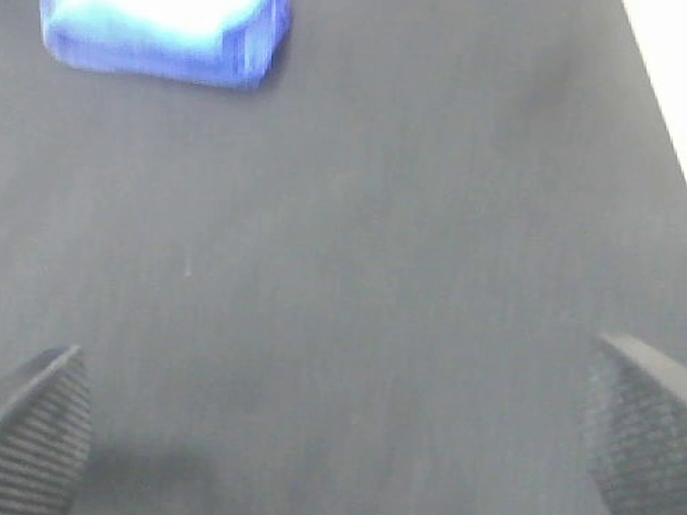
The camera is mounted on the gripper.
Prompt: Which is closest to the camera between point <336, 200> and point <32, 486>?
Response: point <32, 486>

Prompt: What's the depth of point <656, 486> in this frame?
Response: 10.1 centimetres

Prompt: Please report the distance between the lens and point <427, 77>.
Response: 49.4 centimetres

